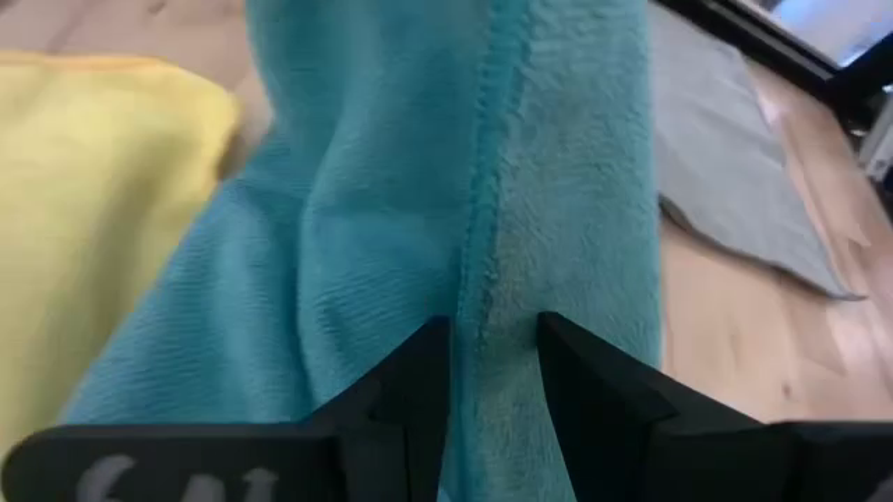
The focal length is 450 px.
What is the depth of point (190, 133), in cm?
16.7
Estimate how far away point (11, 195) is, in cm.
13.2
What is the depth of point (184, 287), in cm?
12.1
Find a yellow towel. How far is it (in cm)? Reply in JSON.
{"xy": [119, 124], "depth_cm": 15.7}
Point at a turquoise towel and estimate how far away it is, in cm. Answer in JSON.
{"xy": [441, 193], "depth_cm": 11.6}
